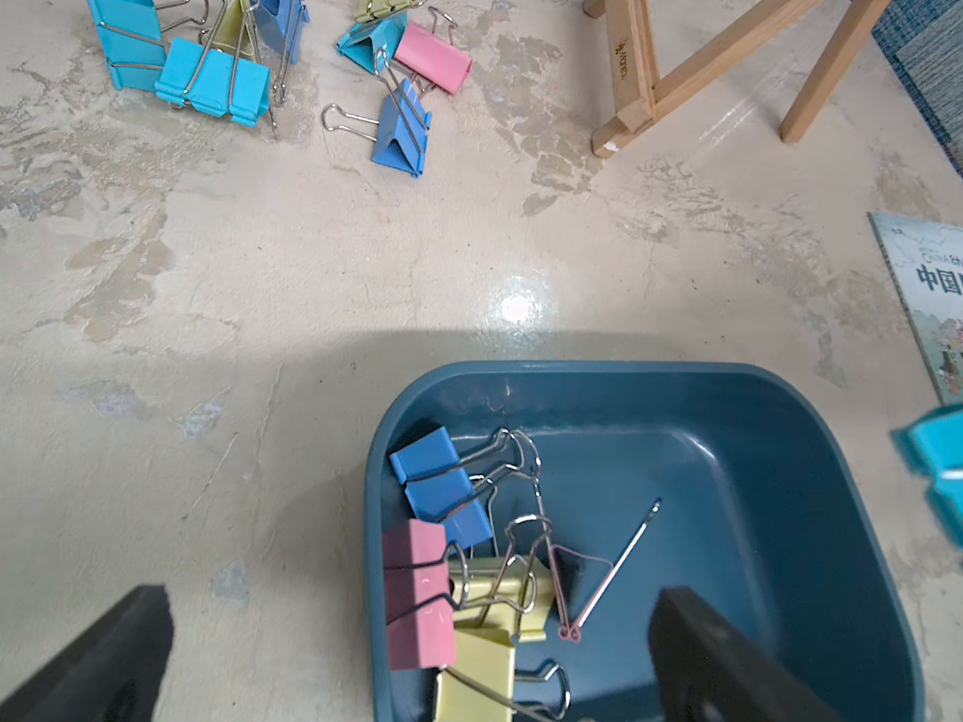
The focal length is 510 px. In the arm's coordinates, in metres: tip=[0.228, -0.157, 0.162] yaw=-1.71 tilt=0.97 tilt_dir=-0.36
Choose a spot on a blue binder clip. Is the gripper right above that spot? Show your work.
Blue binder clip: pixel (125, 11)
Spot straight below the gripper: (318, 600)
Gap right in the picture ≈ -0.120 m
Gap up in the picture ≈ 0.246 m
Picture right, in the arm's axes = (cos(yaw), sin(yaw)) = (cos(-1.71), sin(-1.71)) = (-0.139, -0.990)
Picture up, in the arm's axes = (-sin(yaw), cos(yaw)) = (0.990, -0.139)
Move = gap right * picture right + gap up * picture up = -0.120 * (-0.139, -0.990) + 0.246 * (0.990, -0.139) = (0.260, 0.085) m
Goal = tip + move = (0.228, -0.157) + (0.260, 0.085) = (0.488, -0.072) m
Length of the move = sqrt(0.260^2 + 0.085^2) = 0.274 m
Lined up (within 0.02 m)? 0.274 >= 0.02, so no
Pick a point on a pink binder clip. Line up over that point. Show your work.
Pink binder clip: pixel (428, 53)
Spot straight below the gripper: (318, 600)
Gap right in the picture ≈ 0.046 m
Gap up in the picture ≈ 0.305 m
Picture right, in the arm's axes = (cos(yaw), sin(yaw)) = (cos(-1.71), sin(-1.71)) = (-0.139, -0.990)
Picture up, in the arm's axes = (-sin(yaw), cos(yaw)) = (0.990, -0.139)
Move = gap right * picture right + gap up * picture up = 0.046 * (-0.139, -0.990) + 0.305 * (0.990, -0.139) = (0.296, -0.088) m
Goal = tip + move = (0.228, -0.157) + (0.296, -0.088) = (0.524, -0.245) m
Length of the move = sqrt(0.296^2 + (-0.088)^2) = 0.309 m
Already lined up (within 0.02 m)? 0.309 >= 0.02, so no
